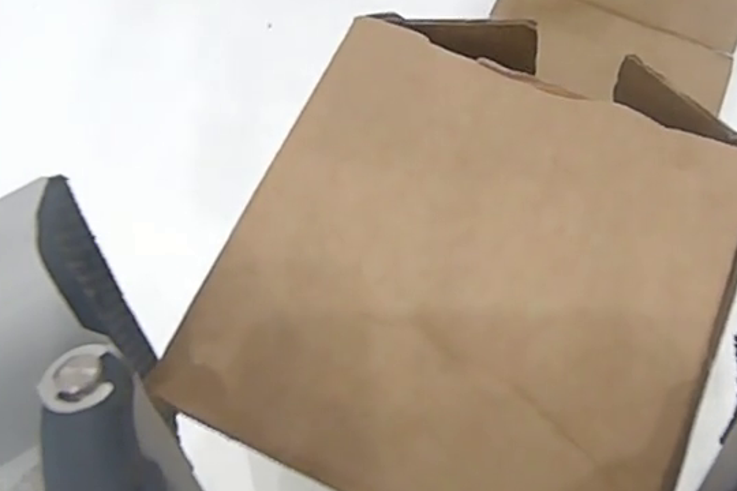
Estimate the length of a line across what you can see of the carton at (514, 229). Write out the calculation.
Real span ≈ 7.9 cm
Edge pixels: (296, 119), (722, 335)
Span in pixels = √((722 − 296)² + (335 − 119)²) = 478 px
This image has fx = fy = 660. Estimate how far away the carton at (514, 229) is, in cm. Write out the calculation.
Distance = focal length × real span ÷ span in pixels = 660 × 7.9 ÷ 478 = 10.9 cm
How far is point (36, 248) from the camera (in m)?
0.086
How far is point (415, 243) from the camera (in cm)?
10.6
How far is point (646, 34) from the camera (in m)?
0.207
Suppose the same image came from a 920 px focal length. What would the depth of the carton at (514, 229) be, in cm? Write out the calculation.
Distance = focal length × real span ÷ span in pixels = 920 × 7.9 ÷ 478 = 15.2 cm
